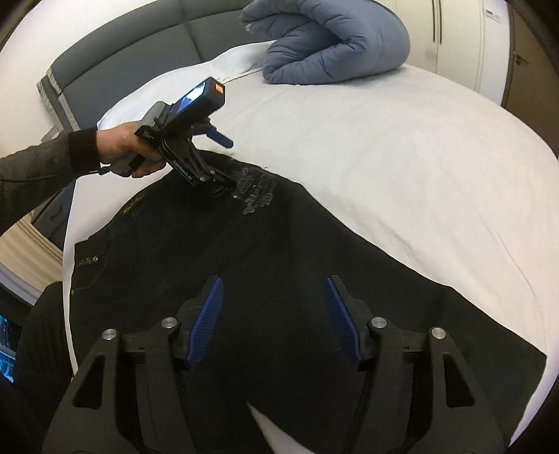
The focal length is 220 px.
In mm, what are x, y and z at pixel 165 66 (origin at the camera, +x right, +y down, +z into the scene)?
(-754, -1132, 1001)

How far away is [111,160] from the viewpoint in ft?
0.797

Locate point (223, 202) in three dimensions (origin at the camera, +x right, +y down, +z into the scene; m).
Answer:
(-0.077, -0.044, 0.308)

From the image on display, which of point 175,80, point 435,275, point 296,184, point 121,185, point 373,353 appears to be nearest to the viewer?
point 373,353

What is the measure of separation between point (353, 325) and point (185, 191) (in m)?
0.337

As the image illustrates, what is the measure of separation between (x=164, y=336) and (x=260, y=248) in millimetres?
187

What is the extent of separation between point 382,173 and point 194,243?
0.292 m

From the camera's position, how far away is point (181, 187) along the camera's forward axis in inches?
13.66

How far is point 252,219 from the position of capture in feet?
0.916

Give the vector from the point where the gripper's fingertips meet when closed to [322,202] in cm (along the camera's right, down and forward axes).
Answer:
(6.2, -7.7, 15.8)

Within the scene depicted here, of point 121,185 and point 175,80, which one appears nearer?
point 121,185

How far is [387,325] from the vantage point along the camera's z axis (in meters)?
0.072

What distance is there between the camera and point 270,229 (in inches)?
10.34

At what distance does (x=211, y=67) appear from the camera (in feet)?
2.908

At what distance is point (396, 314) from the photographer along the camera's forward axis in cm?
17.7

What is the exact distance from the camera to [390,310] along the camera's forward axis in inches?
7.15

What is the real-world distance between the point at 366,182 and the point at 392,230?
87 millimetres

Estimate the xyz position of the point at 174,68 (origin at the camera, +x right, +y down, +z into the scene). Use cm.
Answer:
(-70.0, -112.9, 104.2)

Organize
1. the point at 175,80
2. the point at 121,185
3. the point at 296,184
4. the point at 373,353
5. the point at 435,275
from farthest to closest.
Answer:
the point at 175,80 > the point at 121,185 > the point at 296,184 > the point at 435,275 > the point at 373,353

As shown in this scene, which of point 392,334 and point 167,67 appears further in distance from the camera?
point 167,67

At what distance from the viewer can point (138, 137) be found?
0.230 meters

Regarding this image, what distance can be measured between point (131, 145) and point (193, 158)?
3.78 inches

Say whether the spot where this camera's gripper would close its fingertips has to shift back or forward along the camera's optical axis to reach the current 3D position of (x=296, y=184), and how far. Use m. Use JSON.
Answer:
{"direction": "forward", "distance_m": 0.167}

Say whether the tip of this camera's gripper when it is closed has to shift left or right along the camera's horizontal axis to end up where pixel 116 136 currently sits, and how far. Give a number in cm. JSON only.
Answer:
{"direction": "left", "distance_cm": 23.2}

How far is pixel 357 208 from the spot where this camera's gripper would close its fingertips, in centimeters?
18.6

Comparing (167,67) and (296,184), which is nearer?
(296,184)

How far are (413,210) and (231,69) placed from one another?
1.114 m
